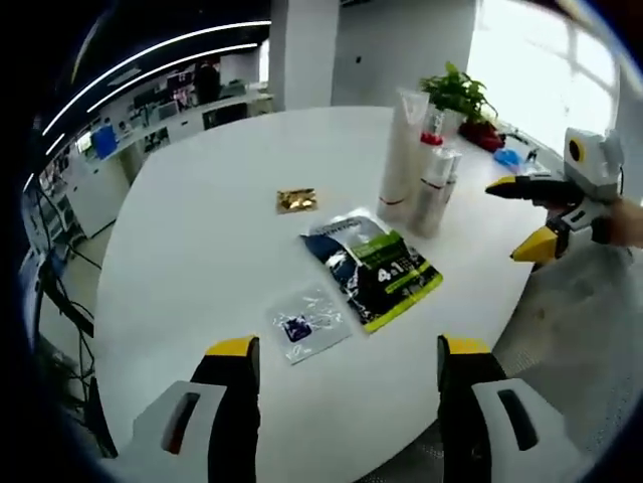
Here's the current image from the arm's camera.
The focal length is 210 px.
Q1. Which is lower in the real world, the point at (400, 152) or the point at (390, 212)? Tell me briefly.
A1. Of the point at (400, 152) and the point at (390, 212), the point at (390, 212) is lower.

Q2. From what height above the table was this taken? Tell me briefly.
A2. The camera is 191 millimeters above the table.

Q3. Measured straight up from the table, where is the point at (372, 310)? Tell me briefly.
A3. Relative to the table, the height of the point at (372, 310) is 0 millimeters.

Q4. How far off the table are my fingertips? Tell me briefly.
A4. The fingertips are 67 millimeters off the table.

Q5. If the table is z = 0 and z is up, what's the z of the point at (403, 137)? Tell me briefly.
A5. Measured up from the table, the point at (403, 137) is at 128 millimeters.

